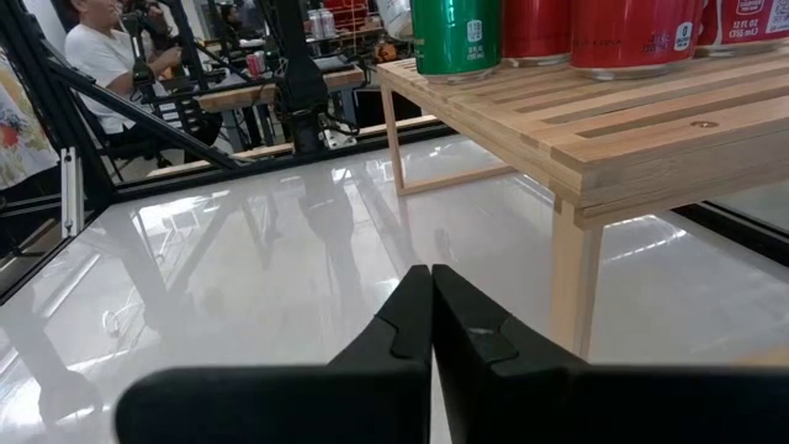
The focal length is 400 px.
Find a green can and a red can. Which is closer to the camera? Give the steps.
Green can: at (456, 24), depth ≈ 27.2 cm
Red can: at (744, 24), depth ≈ 23.2 cm
Comparison: 23.2 < 27.2
Closer: red can
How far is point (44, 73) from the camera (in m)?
0.586
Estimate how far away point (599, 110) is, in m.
0.185
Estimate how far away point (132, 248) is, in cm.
53.1
